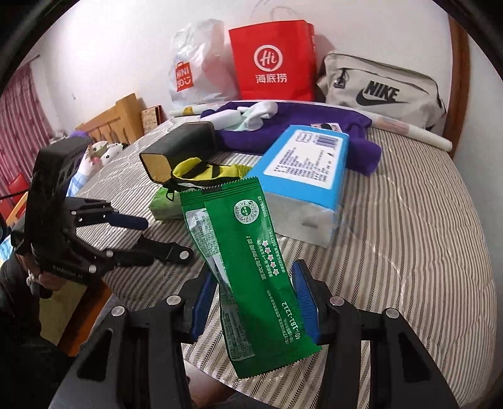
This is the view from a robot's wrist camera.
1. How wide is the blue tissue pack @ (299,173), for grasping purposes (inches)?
3.5 in
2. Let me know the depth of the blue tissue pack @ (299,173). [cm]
17.5 cm
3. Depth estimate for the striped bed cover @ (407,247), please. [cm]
16.7 cm
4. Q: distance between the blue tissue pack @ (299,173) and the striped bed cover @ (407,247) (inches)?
6.0 in
